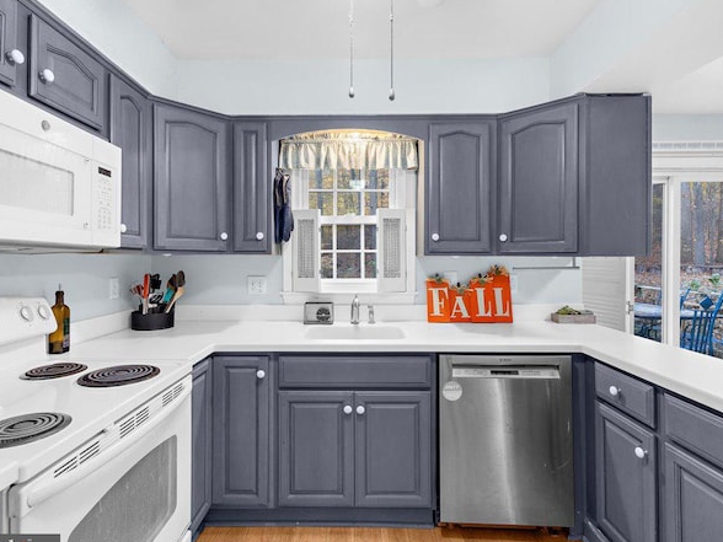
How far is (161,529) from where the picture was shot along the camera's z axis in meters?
1.37

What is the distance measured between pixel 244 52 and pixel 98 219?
5.41ft

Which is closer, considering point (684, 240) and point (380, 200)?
point (380, 200)

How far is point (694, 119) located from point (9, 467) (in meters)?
4.57

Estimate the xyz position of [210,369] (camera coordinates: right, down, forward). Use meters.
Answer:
(-0.70, 0.46, 1.93)

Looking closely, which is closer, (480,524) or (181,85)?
(480,524)

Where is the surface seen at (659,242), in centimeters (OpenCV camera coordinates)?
(245, -23, 346)

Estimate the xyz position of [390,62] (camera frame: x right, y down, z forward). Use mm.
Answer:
(182, -1326, 2654)

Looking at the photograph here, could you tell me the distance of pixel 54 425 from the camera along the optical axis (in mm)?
975

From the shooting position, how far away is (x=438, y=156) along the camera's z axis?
237 centimetres

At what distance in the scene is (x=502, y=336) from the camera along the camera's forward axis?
212 centimetres

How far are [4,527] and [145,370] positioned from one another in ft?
2.23

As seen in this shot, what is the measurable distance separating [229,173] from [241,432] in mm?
1367

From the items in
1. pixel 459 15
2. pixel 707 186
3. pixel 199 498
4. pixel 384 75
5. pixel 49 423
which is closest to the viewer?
pixel 49 423

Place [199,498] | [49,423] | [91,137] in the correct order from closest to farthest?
1. [49,423]
2. [91,137]
3. [199,498]

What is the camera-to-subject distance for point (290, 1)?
6.79 feet

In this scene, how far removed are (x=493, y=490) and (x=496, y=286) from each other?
3.69 feet

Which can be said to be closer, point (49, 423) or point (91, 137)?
point (49, 423)

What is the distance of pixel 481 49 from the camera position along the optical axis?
255cm

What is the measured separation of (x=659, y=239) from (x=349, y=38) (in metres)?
2.93

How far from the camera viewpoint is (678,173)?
3417mm

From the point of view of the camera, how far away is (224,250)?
2.34 metres

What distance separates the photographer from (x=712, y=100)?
3167 millimetres
